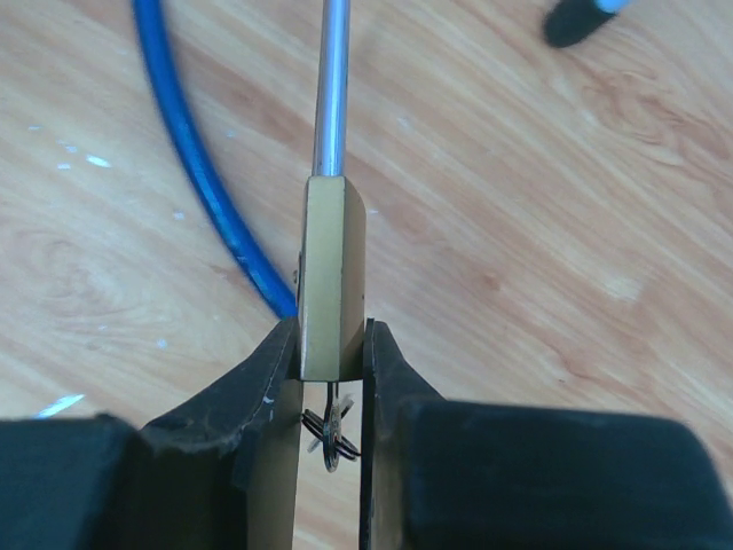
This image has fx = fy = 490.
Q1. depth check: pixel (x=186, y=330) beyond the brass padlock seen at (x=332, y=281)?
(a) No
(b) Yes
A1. b

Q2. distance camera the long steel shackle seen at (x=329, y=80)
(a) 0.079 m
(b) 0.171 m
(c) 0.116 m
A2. c

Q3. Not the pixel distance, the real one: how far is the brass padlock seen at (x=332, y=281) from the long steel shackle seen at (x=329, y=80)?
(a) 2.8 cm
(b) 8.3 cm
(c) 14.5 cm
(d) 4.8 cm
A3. d

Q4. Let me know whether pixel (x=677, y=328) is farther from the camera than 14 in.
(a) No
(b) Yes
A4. a

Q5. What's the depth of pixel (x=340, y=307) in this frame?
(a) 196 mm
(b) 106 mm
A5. b

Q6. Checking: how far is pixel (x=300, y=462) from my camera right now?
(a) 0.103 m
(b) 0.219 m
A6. b

